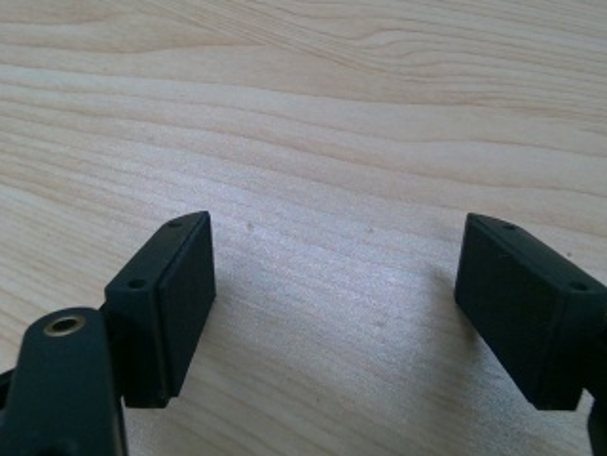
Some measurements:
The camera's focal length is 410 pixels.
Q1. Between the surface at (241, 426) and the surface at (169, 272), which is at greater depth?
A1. surface at (241, 426)

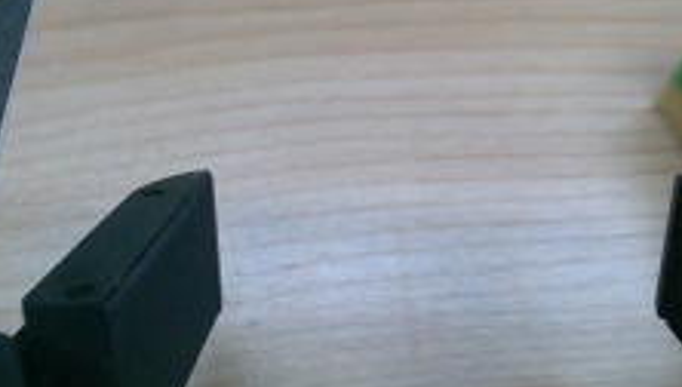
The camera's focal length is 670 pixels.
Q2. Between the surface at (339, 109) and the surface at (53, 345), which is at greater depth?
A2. surface at (339, 109)

